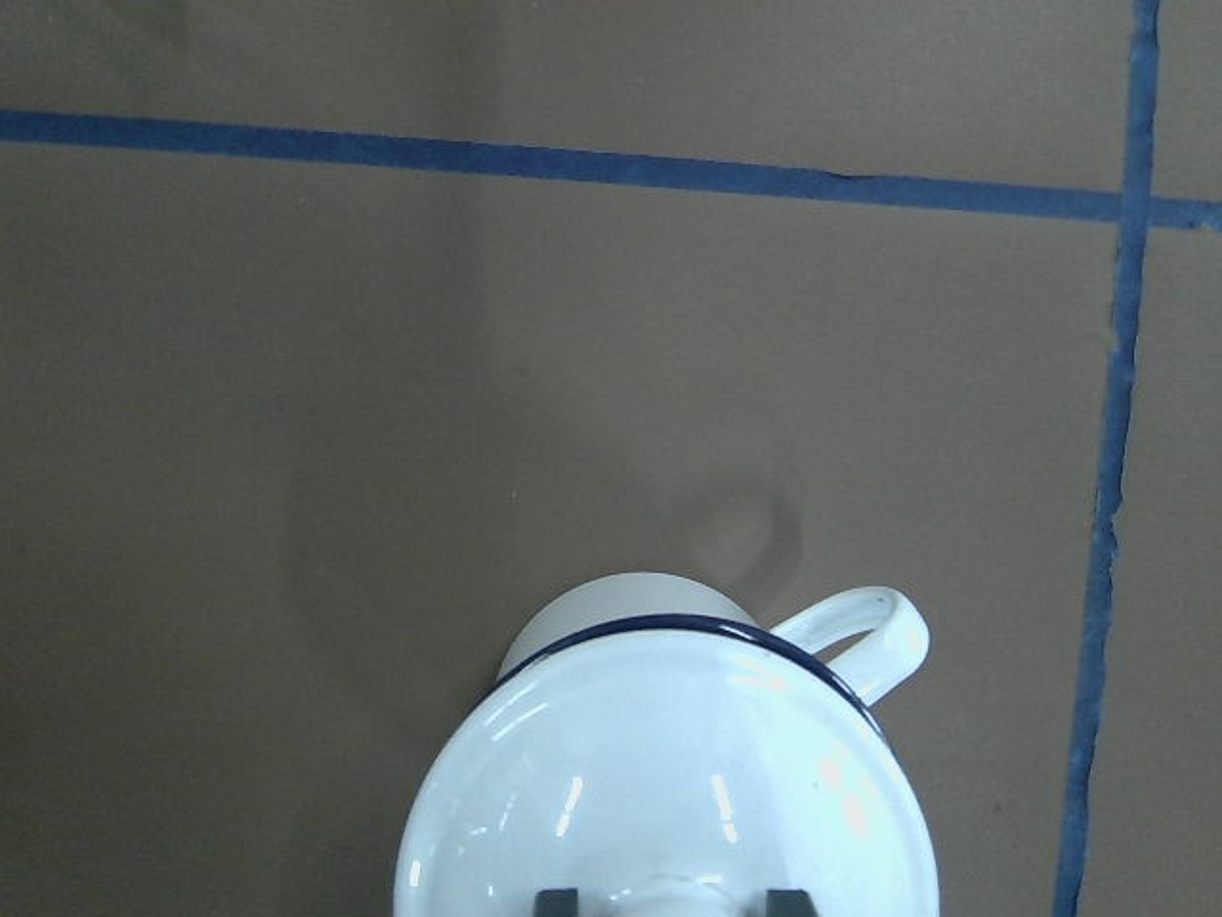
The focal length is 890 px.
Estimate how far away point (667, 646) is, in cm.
17.3
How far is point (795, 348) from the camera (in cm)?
28.5
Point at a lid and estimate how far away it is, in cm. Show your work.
Location: (667, 784)
Edge pixels: (430, 772), (900, 772)
Apparent size = 900 - 430 = 470 px
True size ~ 9.3 cm
Depth = focal length * true size / apparent size = 890 * 9.3 / 470 = 17.6 cm
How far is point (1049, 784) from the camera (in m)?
0.295
